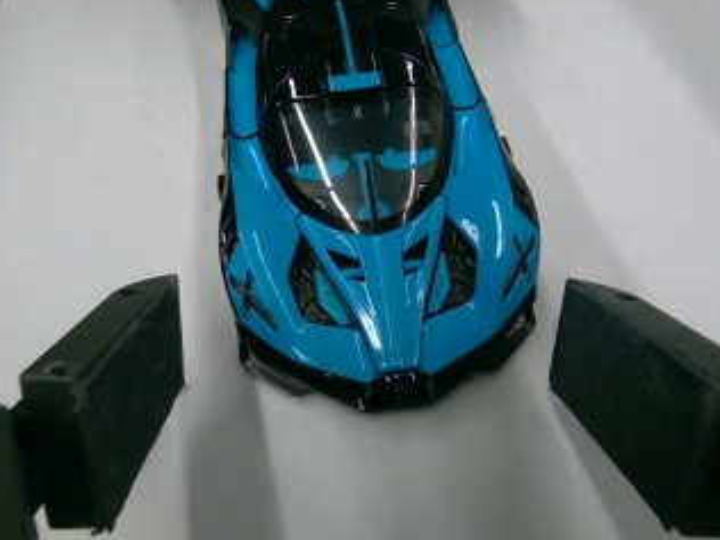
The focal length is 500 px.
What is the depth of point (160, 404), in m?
0.083
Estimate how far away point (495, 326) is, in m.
0.099
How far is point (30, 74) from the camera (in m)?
0.173
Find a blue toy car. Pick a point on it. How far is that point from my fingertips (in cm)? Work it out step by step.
Where the fingertips would meet: pixel (357, 295), depth ≈ 11.2 cm
Blue toy car: pixel (381, 233), depth ≈ 10.3 cm
Forward = object depth − fingertip depth = 10.3 − 11.2 = -0.9 cm
Right of the fingertips ≈ 0.4 cm
Down from the fingertips ≈ -1.3 cm
Distance = √(forward² + right² + down²) = √((-0.9)² + 0.4² + (-1.3)²) = 1.6 cm
